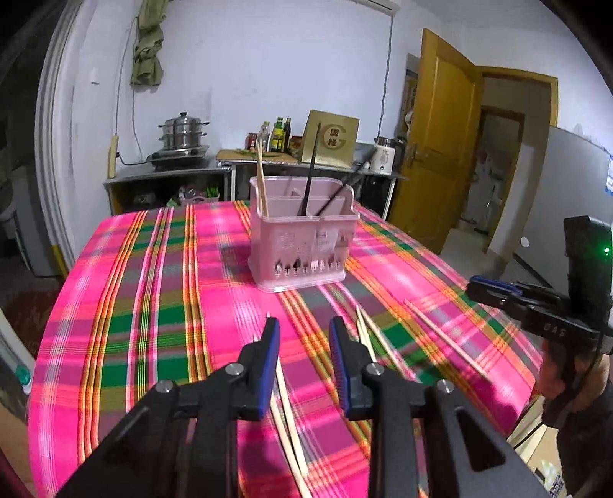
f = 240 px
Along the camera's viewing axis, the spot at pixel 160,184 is 45.3 in out.
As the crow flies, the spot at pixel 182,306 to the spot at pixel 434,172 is 74.2 in.
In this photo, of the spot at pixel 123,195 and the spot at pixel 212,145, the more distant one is the spot at pixel 212,145.
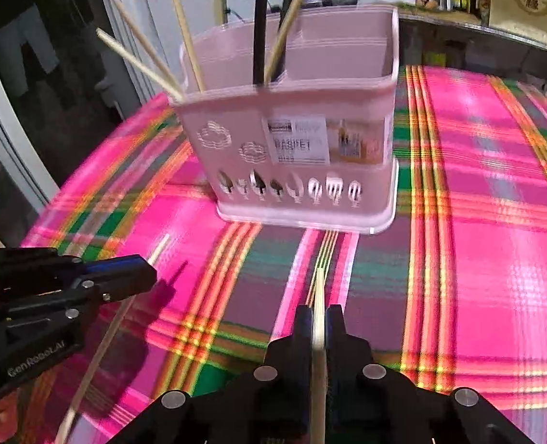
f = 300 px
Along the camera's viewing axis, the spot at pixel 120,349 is 7.2 in out.
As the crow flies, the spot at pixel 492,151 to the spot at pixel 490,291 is 6.6 in.
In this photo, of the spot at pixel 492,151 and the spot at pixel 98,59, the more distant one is the spot at pixel 98,59.
